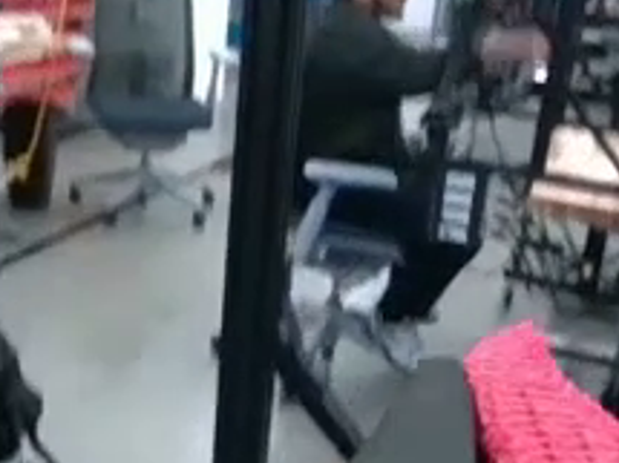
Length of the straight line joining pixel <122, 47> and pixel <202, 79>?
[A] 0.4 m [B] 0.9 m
A
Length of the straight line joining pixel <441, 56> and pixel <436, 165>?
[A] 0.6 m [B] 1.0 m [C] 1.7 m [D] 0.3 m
D
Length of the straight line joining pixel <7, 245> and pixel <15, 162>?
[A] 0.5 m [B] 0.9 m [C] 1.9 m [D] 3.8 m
A
